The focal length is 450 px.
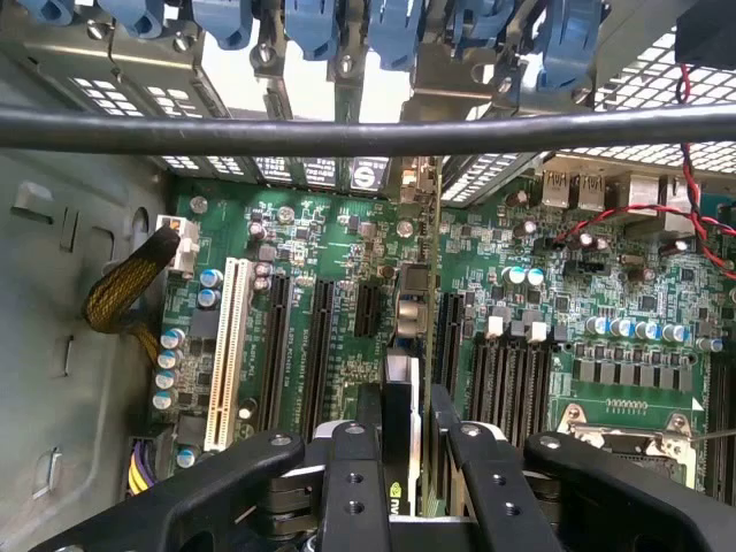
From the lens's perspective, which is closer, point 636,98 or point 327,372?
point 636,98

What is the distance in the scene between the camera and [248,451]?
0.322ft

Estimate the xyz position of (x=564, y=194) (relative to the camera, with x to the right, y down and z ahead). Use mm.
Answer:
(93, -41, 214)

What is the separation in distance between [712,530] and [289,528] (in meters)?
0.08

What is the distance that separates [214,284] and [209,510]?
0.459ft

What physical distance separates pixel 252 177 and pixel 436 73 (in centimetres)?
12.0

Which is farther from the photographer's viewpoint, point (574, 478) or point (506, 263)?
point (506, 263)

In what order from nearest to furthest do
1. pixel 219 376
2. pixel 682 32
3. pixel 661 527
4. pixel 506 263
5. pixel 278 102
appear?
pixel 661 527 < pixel 682 32 < pixel 278 102 < pixel 219 376 < pixel 506 263

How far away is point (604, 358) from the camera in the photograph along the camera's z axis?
8.89 inches

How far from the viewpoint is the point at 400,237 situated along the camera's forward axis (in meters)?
0.22

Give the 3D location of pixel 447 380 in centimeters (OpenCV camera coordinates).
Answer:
(3.8, 4.7, 21.5)

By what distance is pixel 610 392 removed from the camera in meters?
0.23

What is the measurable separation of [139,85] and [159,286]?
0.11 m

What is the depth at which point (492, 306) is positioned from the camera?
224 mm

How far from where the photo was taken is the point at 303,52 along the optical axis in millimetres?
108

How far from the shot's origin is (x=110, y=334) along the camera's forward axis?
18.3 cm

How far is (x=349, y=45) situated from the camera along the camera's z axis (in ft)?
0.36

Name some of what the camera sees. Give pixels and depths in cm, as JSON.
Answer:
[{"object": "gpu", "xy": [406, 301], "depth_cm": 16.2}, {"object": "green motherboard", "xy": [553, 288], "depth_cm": 22.7}]
